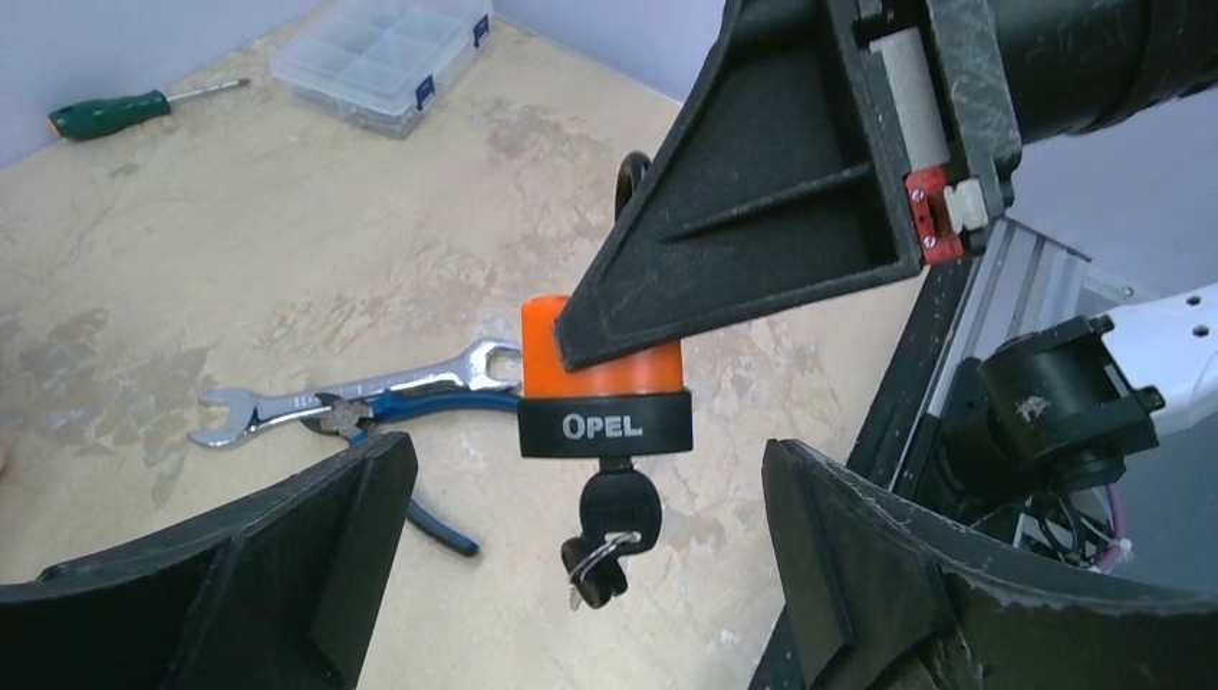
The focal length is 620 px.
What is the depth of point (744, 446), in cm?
45.3
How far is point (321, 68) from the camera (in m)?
0.56
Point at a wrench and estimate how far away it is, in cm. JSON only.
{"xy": [260, 410], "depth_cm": 41.6}
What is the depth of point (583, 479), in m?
0.42
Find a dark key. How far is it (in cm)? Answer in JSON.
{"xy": [619, 499], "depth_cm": 15.9}
